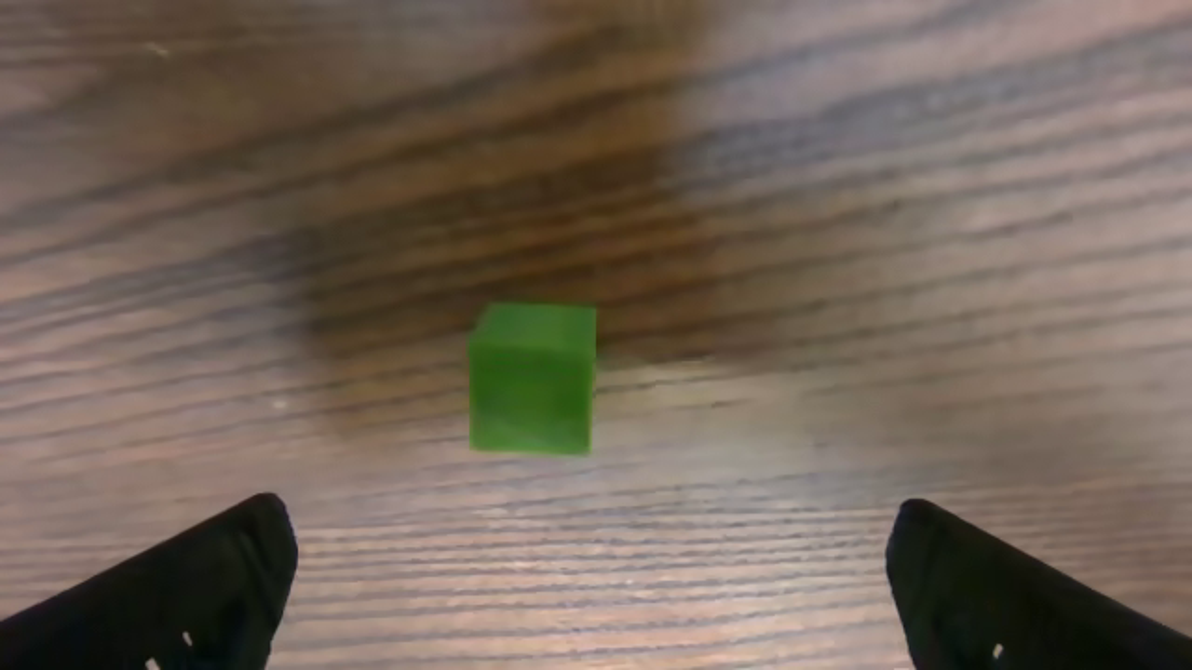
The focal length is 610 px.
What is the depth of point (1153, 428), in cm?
15.5
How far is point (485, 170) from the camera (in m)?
0.14
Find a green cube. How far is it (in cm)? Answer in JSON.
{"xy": [535, 378], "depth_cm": 12.5}
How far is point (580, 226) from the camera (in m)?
0.14
